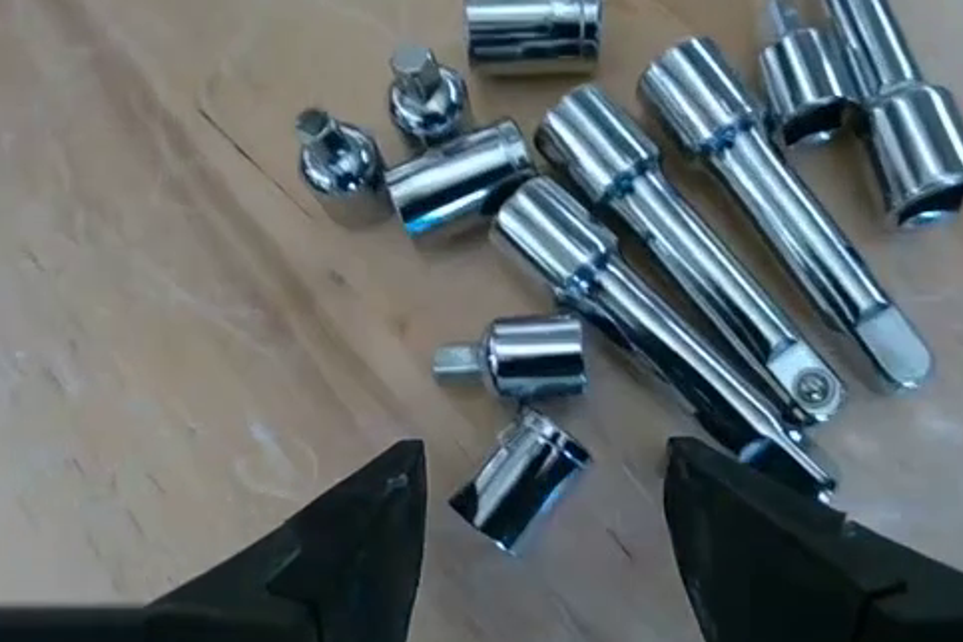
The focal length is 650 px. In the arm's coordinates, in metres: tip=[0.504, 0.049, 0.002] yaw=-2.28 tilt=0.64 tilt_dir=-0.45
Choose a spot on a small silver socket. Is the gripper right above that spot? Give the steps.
Small silver socket: at (519, 479)
Going straight down, the gripper lands at: (554, 464)
Gap right in the image ≈ -0.006 m
Gap up in the image ≈ -0.002 m
Image right, in the arm's axes = (cos(yaw), sin(yaw)) = (cos(-2.28), sin(-2.28)) = (-0.651, -0.759)
Image up, in the arm's axes = (-sin(yaw), cos(yaw)) = (0.759, -0.651)
Move = gap right × image right + gap up × image up = -0.006 × (-0.651, -0.759) + (-0.002) × (0.759, -0.651) = (0.002, 0.006) m
Target = tip + move = (0.504, 0.049) + (0.002, 0.006) = (0.506, 0.055) m
Distance to move = √(0.002² + 0.006²) = 0.006 m
Lined up (within 0.02 m)? 0.006 < 0.02, so yes
